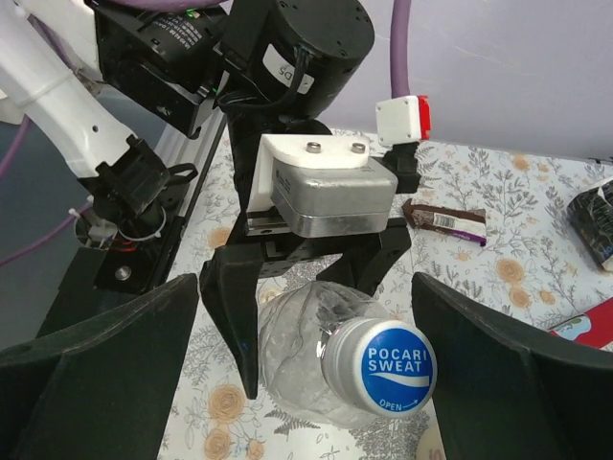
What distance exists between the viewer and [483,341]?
0.288ft

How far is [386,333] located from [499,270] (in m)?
0.47

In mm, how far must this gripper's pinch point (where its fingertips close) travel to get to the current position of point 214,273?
76

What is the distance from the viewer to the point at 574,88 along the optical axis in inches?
23.68

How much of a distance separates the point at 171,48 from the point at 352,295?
17.9cm

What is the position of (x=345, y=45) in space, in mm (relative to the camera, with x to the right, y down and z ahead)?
(19, -92, 183)

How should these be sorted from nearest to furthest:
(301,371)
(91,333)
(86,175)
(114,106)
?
(91,333) < (301,371) < (86,175) < (114,106)

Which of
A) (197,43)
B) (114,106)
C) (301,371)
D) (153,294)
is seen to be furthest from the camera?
(114,106)

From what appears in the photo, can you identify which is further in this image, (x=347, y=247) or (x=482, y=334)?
(x=347, y=247)

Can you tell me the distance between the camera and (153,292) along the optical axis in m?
0.12

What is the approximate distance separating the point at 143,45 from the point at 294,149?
0.14 m

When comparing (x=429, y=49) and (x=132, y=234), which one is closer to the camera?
(x=132, y=234)

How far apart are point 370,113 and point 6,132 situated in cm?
62.8

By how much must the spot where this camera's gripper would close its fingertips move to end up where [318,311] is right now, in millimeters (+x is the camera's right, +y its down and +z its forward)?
(6, 15, 15)

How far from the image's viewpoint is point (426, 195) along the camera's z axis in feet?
1.94

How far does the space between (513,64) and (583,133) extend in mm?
212

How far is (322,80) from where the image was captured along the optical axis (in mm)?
193

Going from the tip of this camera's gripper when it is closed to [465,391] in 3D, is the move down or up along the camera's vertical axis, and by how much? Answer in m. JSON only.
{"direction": "down", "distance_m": 0.022}

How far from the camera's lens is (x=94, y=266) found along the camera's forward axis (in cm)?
49.7

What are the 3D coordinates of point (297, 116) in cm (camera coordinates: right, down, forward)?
(-0.6, -6.9, 22.0)

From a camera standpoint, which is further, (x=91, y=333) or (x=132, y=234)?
(x=132, y=234)

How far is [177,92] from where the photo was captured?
228 mm

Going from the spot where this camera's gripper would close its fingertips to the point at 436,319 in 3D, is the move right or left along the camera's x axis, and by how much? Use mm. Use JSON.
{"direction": "right", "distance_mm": 42}

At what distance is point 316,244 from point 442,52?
0.50 m

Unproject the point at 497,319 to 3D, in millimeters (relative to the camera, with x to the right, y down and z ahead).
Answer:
(49, 22, 96)

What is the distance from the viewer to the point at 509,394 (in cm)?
7.7

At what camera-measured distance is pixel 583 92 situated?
0.60 metres
